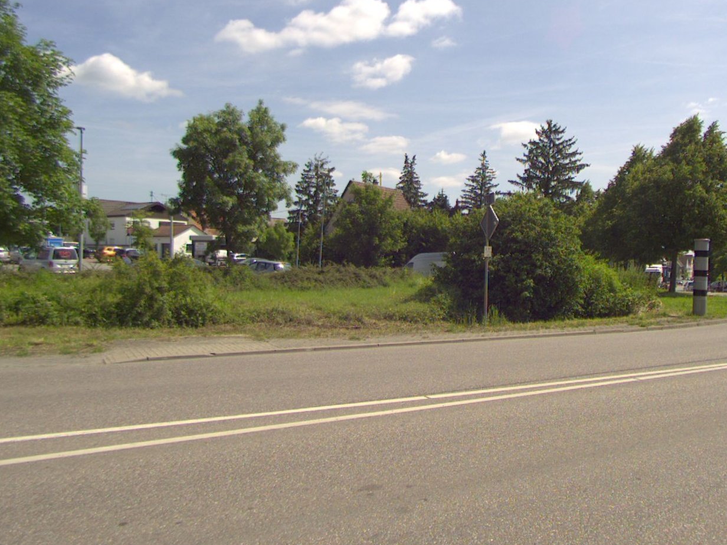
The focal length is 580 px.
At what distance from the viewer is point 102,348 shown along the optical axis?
9.57 m

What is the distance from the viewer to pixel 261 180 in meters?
25.2

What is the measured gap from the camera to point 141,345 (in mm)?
9775

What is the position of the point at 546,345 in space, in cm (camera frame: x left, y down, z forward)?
(-346, 132, 1083)

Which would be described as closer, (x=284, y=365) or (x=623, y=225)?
(x=284, y=365)

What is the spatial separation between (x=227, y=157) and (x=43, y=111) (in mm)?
7029

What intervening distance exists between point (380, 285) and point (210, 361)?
20936 mm

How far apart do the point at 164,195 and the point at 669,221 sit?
90.6 ft

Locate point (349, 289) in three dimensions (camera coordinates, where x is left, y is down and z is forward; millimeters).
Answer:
(608, 712, 25639)

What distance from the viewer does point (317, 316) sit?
16.8m

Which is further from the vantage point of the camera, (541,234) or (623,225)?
(623,225)

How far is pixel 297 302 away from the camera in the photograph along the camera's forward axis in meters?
19.1

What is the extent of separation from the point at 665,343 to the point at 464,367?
5.17 m

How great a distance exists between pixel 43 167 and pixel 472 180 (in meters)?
57.2

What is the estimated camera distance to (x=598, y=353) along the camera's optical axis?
9846 mm

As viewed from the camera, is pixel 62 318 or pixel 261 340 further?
pixel 62 318

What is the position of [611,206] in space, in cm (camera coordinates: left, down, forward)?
(-1566, -405, 3603)

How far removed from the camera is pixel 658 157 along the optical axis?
32075 millimetres

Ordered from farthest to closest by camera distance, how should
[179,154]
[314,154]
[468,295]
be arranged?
[314,154], [179,154], [468,295]

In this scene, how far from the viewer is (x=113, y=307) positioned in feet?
46.5

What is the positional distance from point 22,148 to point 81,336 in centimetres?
1273

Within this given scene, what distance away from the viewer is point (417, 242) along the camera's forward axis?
165ft

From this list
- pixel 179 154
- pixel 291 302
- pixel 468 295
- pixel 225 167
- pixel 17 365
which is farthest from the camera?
pixel 225 167
